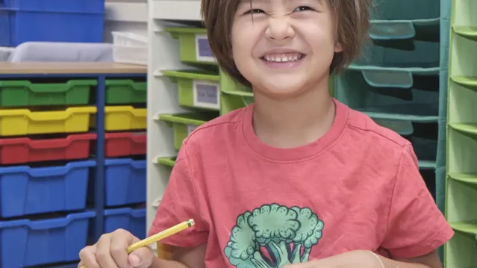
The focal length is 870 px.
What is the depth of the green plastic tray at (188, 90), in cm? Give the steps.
Edges: (161, 73), (219, 79)
Real span ~ 16.9 cm
Span in pixels = sqrt((219 - 161)**2 + (79 - 73)**2) = 58 px
Depth = focal length * real span / span in pixels = 870 * 16.9 / 58 = 253.5 cm
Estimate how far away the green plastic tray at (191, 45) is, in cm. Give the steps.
Edges: (166, 28), (216, 63)
Real span ~ 17.8 cm
Span in pixels = sqrt((216 - 166)**2 + (63 - 28)**2) = 61 px
Depth = focal length * real span / span in pixels = 870 * 17.8 / 61 = 253.9 cm
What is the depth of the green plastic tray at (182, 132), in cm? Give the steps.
Edges: (207, 120), (176, 151)
Real span ~ 12.9 cm
Span in pixels = sqrt((207 - 176)**2 + (151 - 120)**2) = 44 px
Depth = focal length * real span / span in pixels = 870 * 12.9 / 44 = 255.1 cm
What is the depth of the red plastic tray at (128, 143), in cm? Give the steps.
Edges: (104, 144), (146, 144)
Real span ~ 13.2 cm
Span in pixels = 146 - 104 = 42 px
Depth = focal length * real span / span in pixels = 870 * 13.2 / 42 = 273.4 cm
